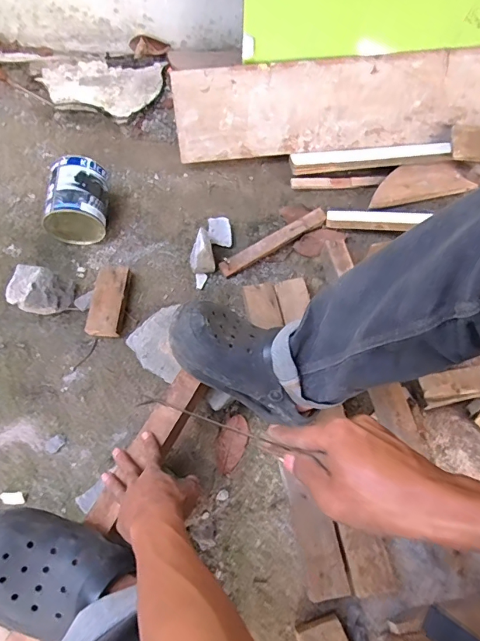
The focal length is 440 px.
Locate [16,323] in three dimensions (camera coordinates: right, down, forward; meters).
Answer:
(-0.414, 0.006, 0.807)

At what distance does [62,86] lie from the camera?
0.999m

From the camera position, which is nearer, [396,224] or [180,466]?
[180,466]

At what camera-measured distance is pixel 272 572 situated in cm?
66.5

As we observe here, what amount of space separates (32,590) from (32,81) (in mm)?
1035

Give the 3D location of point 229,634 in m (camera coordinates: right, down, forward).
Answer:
(-0.006, 0.189, 0.262)

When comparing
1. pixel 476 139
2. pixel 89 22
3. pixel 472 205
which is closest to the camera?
pixel 472 205

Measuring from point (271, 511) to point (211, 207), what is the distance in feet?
1.958

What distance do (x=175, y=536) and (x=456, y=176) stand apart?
2.963 feet

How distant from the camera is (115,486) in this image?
0.571m

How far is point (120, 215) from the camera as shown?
2.949 ft

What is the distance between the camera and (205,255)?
785 mm

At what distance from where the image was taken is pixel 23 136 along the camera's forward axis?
96.6 centimetres

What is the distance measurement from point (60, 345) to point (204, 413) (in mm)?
291

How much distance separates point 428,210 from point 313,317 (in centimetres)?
51.6

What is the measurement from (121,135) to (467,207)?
2.712ft

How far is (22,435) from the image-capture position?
2.398 feet

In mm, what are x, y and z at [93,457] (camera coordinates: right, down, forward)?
(-246, 228, 730)

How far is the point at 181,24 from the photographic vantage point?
1.020 m

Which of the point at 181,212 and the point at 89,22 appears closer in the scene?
the point at 181,212

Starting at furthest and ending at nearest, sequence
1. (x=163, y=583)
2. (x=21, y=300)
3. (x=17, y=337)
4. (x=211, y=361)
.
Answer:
(x=17, y=337) → (x=21, y=300) → (x=211, y=361) → (x=163, y=583)

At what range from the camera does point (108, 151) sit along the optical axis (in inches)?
37.35

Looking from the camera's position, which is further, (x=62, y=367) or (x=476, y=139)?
(x=476, y=139)
